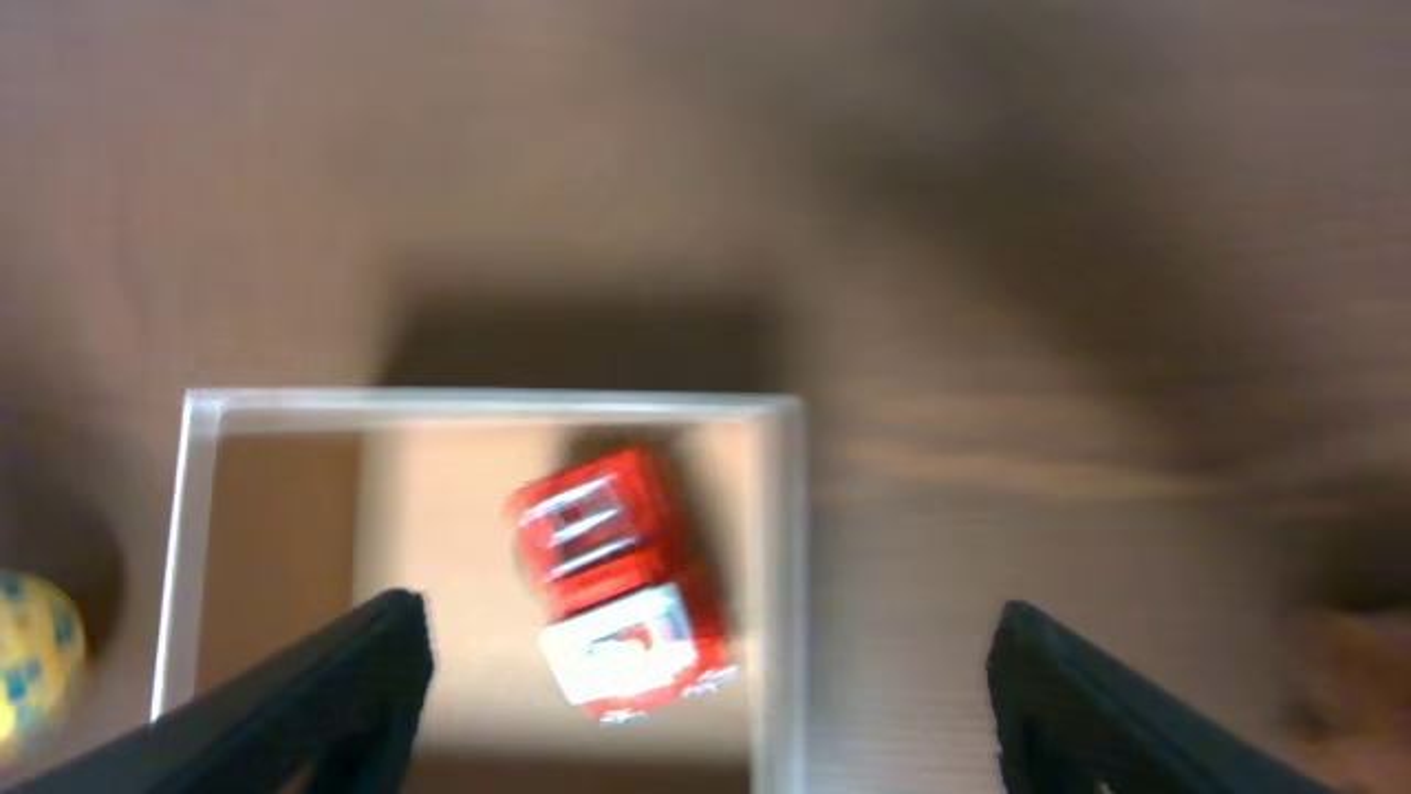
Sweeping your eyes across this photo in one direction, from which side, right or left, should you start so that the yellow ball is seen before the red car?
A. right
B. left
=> B
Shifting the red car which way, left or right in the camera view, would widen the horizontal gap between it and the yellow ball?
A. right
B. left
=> A
